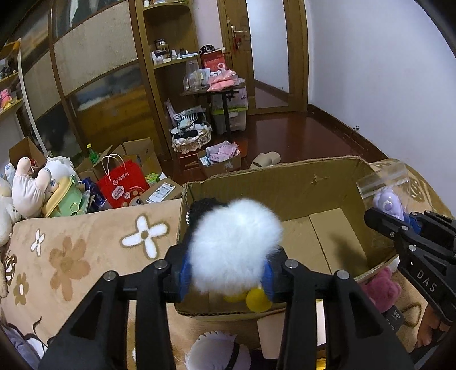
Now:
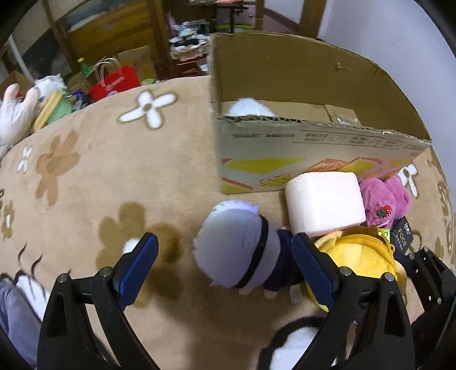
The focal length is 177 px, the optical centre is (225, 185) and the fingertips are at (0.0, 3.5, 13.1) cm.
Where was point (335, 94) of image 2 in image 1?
[318, 201]
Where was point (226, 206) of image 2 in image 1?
[207, 337]
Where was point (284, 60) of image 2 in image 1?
[259, 193]
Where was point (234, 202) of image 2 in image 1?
[214, 333]
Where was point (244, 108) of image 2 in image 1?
[214, 263]
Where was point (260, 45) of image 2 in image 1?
[231, 184]
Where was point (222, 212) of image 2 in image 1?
[203, 343]
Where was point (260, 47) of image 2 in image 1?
[232, 185]
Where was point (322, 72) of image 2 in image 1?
[301, 189]
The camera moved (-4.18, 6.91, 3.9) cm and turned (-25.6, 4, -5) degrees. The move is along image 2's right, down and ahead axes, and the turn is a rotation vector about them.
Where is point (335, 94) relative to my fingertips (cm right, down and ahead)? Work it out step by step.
Match in image 1: (318, 201)
Lens distortion: too large to triangulate
Depth by eye ≈ 20.6 cm
Right of the camera ≈ 17.0 cm
Down from the camera ≈ -14.2 cm
Offset = (right, down, depth) - fingertips = (17.0, -14.2, 20.6) - (0.0, 3.5, 13.1) = (17.0, -17.7, 7.5) cm
Would the fingertips close on that exact spot? no
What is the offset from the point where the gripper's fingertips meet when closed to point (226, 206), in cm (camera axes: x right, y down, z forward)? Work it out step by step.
Match in image 1: (207, 337)
Lens distortion: too large to triangulate
Depth by eye ≈ 15.1 cm
Right of the camera = (x - centre x) · depth / focal length = (226 - 225) · 15.1 / 177 = 0.1 cm
Down from the camera = (y - centre y) · depth / focal length = (206 - 185) · 15.1 / 177 = 1.8 cm
Offset = (right, down, depth) - fingertips = (0.1, 1.8, 15.1) - (0.0, 3.5, 13.1) = (0.1, -1.7, 2.0) cm
Would the fingertips close on that exact spot? no
